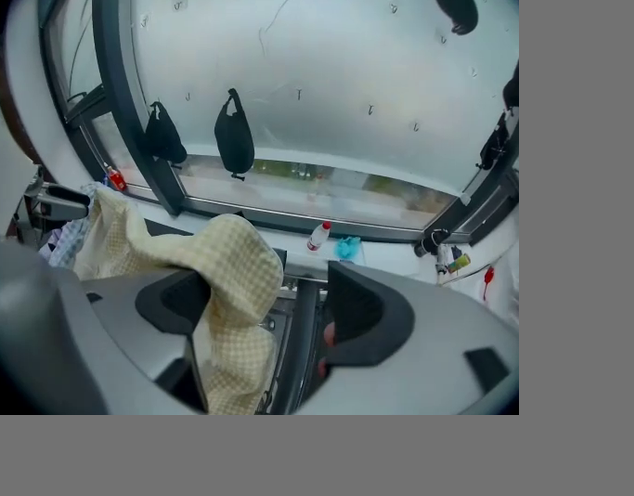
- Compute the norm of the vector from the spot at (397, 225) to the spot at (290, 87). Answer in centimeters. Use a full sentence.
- Between the spot at (397, 225) and the spot at (290, 87), the distance is 95.7 cm.
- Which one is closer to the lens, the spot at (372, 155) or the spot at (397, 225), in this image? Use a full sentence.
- Between the spot at (372, 155) and the spot at (397, 225), the one that comes first in depth is the spot at (372, 155).
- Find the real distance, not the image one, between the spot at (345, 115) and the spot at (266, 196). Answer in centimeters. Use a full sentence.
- The actual distance between the spot at (345, 115) and the spot at (266, 196) is close to 47.2 cm.
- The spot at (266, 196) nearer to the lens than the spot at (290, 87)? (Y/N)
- N
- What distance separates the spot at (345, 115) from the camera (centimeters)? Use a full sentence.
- The spot at (345, 115) appears at a camera distance of 31.1 cm.
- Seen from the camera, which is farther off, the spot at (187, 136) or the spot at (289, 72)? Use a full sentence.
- Of the spot at (187, 136) and the spot at (289, 72), the camera is farther from the spot at (187, 136).
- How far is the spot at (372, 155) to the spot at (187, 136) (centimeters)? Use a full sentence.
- Going straight from the spot at (372, 155) to the spot at (187, 136) covers 68.0 cm.
